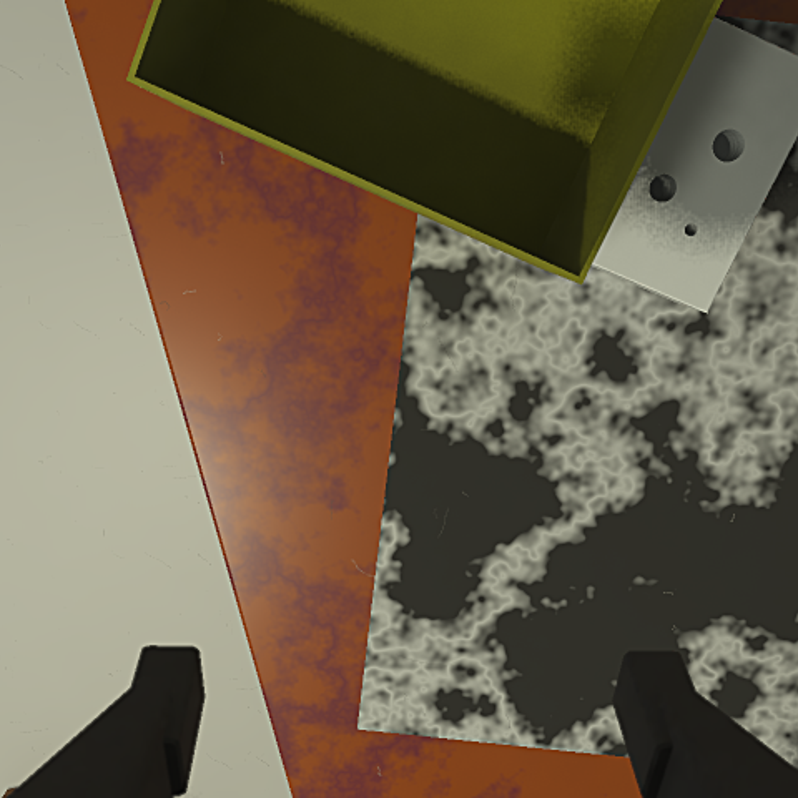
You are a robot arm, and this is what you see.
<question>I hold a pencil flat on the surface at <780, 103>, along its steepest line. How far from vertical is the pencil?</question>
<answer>90°</answer>
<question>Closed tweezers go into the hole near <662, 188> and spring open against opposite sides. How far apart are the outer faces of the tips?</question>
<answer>1 cm</answer>
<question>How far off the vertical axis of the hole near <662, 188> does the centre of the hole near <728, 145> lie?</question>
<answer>3 cm</answer>
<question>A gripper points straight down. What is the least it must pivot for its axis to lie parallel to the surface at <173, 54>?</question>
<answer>0°</answer>
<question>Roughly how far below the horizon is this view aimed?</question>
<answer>77°</answer>
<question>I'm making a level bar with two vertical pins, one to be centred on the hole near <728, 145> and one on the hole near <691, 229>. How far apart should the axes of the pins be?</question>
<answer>3 cm</answer>
